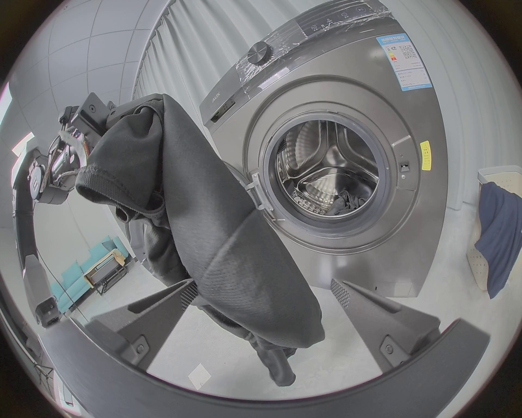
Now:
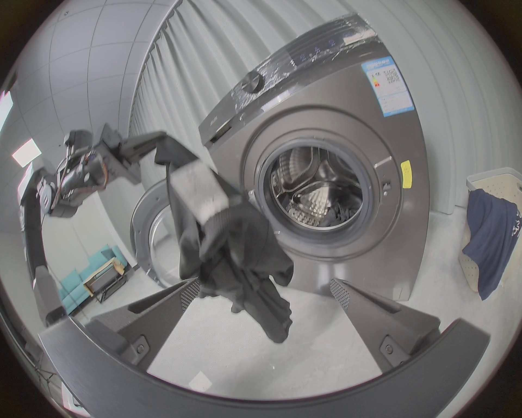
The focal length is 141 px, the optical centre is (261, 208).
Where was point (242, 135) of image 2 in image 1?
[246, 110]
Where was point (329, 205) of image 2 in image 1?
[336, 194]
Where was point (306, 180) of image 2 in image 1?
[313, 166]
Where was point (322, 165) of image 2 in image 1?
[330, 150]
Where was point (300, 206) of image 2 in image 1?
[305, 194]
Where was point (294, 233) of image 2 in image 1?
[300, 221]
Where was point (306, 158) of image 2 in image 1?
[313, 143]
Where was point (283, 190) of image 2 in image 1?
[288, 177]
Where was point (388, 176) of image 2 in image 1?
[406, 157]
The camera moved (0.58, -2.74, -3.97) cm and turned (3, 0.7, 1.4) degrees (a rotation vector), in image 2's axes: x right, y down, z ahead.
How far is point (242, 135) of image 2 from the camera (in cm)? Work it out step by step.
In image 1: (246, 110)
Lens distortion: too large to triangulate
Depth by eye ≈ 37.6 cm
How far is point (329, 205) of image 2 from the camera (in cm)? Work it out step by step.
In image 1: (336, 194)
Lens distortion: too large to triangulate
Depth by eye ≈ 67.1 cm
